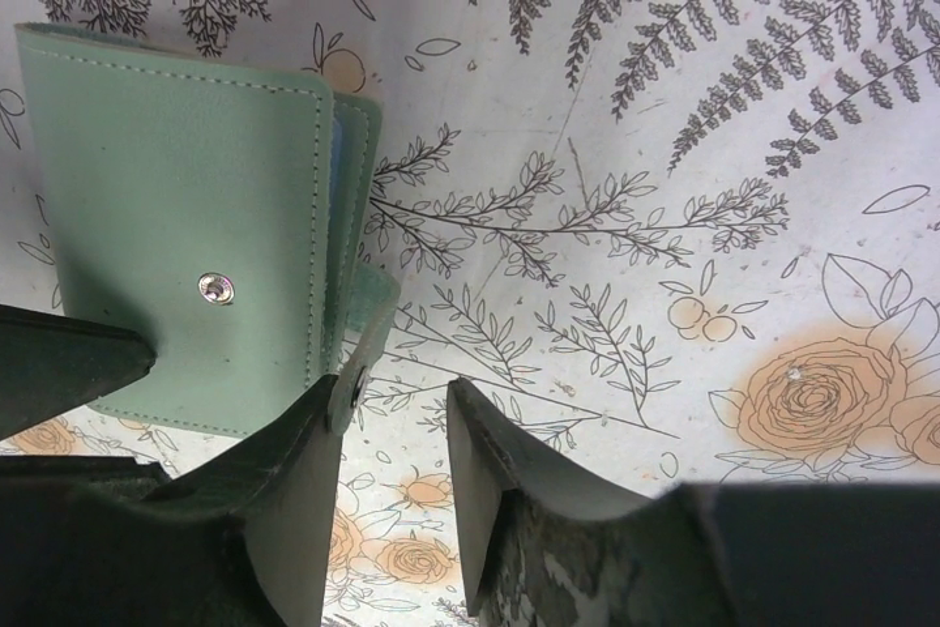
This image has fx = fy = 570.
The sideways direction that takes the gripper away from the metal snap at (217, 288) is right.
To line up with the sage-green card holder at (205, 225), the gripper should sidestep left.
